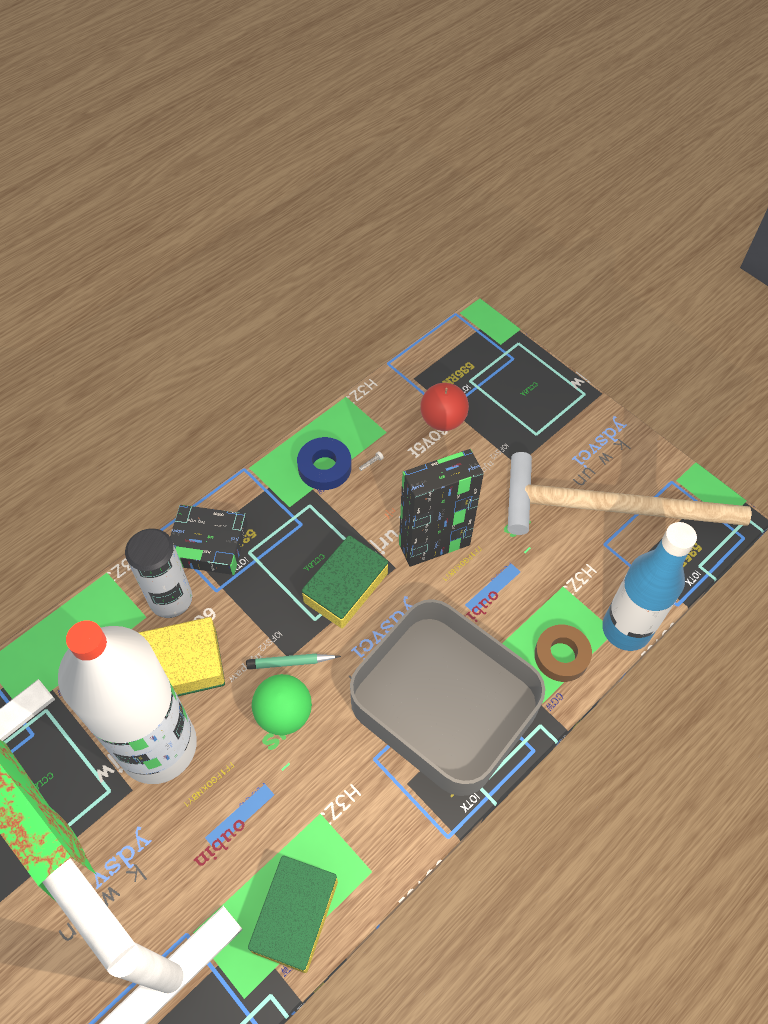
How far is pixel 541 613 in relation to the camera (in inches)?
44.98

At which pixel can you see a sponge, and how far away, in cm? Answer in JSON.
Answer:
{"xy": [293, 914], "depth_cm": 93.3}

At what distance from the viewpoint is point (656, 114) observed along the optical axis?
9.387 ft

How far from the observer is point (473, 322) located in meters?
1.377

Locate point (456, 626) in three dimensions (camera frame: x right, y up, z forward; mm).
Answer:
(86, -136, 1112)

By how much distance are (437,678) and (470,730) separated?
0.071 metres

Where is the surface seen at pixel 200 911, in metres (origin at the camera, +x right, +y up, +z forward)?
(-0.189, -0.412, 0.969)

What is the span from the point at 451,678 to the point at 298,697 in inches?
7.35

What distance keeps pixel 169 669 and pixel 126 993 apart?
32.7 centimetres

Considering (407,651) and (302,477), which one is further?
(302,477)

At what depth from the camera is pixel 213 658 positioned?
3.505 feet

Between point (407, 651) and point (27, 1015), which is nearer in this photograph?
point (27, 1015)

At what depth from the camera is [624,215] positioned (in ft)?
8.655

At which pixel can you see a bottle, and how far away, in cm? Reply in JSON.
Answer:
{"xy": [126, 701], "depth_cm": 83.3}

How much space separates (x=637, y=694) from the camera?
1.929 meters

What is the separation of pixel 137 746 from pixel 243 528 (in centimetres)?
34.1

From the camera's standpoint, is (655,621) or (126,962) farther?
(655,621)

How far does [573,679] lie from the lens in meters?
1.097

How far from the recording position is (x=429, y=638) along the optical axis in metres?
1.121
